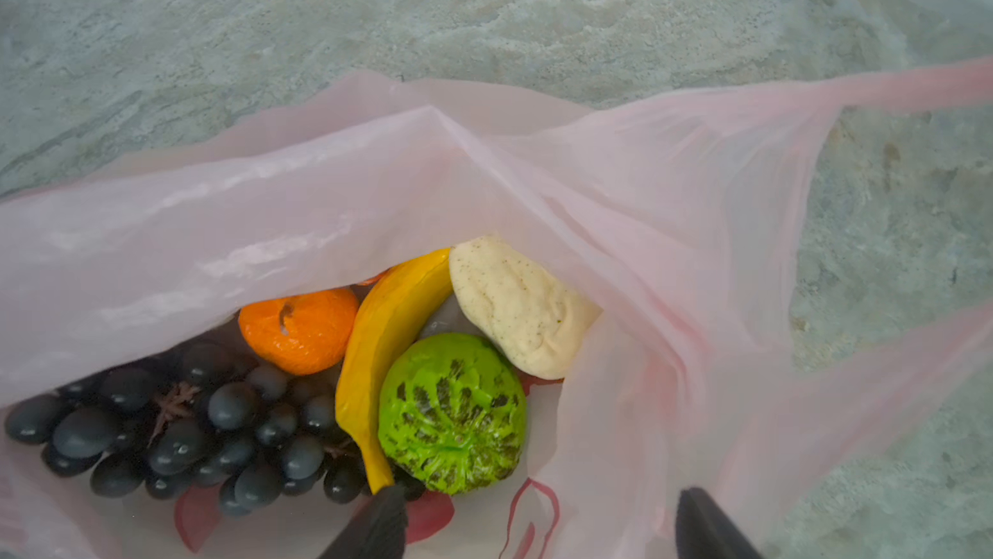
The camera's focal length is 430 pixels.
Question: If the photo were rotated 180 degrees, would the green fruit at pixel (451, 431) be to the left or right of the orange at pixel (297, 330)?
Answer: left

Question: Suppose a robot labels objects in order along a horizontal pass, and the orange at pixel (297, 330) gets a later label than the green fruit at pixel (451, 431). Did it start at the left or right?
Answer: right

